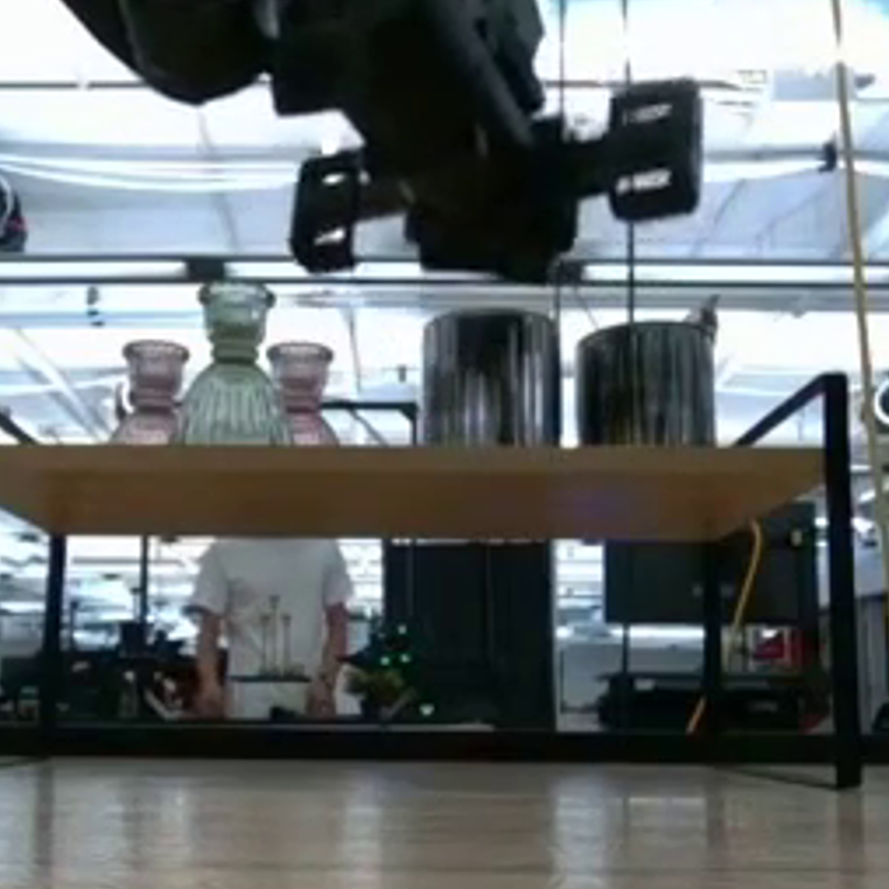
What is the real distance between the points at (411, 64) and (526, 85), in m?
0.087
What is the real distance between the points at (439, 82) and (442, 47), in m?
0.012
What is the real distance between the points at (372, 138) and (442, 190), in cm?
4.0
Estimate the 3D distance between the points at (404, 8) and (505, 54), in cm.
8.7
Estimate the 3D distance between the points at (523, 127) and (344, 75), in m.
0.113
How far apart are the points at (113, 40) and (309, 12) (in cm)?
8.5
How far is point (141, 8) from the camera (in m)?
0.379
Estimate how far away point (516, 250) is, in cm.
49.4
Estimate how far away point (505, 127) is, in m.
0.442
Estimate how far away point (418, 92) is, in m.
0.401
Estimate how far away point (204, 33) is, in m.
0.390
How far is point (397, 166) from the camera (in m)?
0.438
